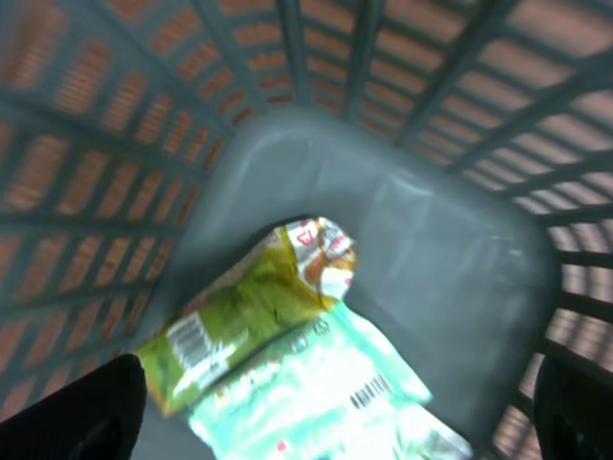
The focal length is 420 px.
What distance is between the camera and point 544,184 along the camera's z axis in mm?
201

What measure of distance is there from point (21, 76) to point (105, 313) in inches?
5.53

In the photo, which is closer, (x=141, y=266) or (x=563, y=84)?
(x=563, y=84)

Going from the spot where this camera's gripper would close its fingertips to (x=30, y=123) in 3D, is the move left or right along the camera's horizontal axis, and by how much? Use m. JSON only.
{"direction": "left", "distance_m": 0.087}

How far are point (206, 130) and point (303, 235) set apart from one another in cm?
7.9

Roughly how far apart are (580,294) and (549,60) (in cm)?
15.7

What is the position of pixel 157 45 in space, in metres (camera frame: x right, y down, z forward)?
(-0.054, -0.068, 0.156)

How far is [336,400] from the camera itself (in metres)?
0.243

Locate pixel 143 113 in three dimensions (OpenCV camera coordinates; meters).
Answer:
(-0.066, -0.047, 0.172)

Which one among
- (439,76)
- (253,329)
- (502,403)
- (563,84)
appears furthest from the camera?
(502,403)

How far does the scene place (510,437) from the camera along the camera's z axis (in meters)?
0.232

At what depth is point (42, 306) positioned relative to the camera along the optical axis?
0.174 m

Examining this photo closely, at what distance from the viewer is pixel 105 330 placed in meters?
0.233

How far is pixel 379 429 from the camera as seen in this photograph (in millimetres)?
248

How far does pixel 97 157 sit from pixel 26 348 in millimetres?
87

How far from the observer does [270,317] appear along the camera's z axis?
223mm

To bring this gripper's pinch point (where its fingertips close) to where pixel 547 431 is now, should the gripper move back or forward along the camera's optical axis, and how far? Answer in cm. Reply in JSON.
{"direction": "back", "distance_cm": 1.8}

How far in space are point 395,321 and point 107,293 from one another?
168 millimetres

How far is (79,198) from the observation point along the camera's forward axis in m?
0.164

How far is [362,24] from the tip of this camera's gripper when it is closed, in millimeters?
124

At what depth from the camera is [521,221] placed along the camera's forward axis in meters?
0.252

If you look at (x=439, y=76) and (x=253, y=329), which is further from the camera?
(x=253, y=329)

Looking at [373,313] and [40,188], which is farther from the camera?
[373,313]

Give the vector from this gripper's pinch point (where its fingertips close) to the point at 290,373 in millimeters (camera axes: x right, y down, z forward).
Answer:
(-14, 50, 148)

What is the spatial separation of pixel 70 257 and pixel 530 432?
0.571 ft

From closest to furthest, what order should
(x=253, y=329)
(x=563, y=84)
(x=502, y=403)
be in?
(x=563, y=84)
(x=253, y=329)
(x=502, y=403)

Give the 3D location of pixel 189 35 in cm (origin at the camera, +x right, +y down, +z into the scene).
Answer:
(-4.5, -7.6, 16.3)
